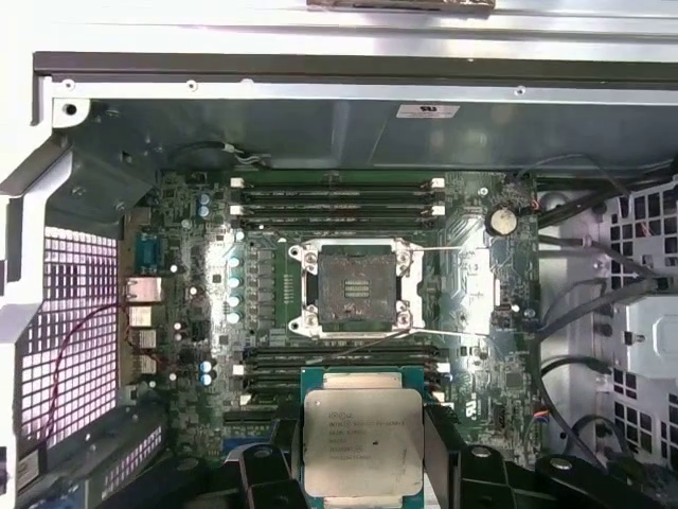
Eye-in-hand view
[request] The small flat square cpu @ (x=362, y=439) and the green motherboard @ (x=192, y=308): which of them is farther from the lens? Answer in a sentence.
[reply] The green motherboard is deeper.
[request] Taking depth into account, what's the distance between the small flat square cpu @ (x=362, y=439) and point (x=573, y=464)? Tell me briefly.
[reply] 69 millimetres or so.
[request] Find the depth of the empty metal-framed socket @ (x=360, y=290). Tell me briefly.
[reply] About 319 millimetres from the camera.
